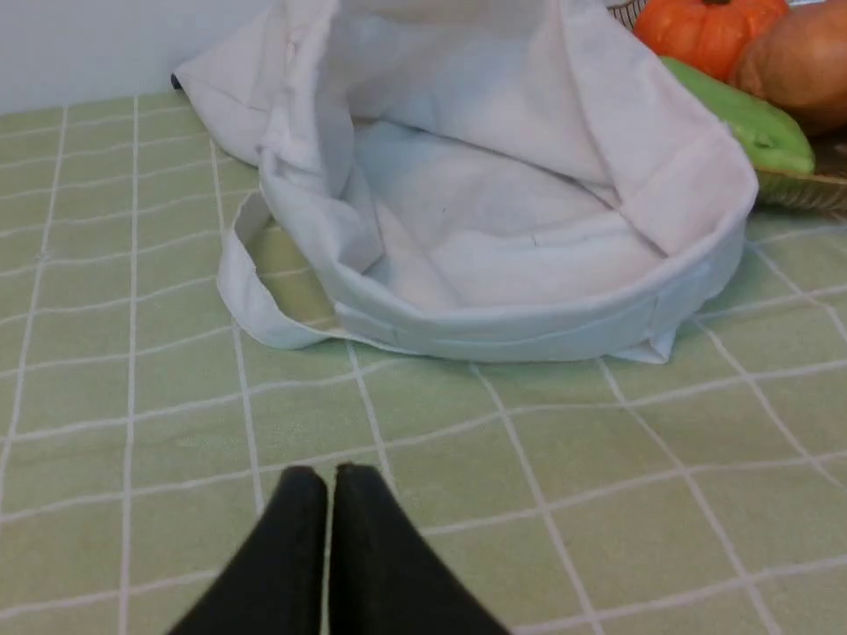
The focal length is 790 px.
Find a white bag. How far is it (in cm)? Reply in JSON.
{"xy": [506, 195], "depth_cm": 40.4}
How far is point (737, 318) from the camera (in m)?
0.326
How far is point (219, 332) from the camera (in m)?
0.348
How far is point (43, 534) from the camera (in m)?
0.277
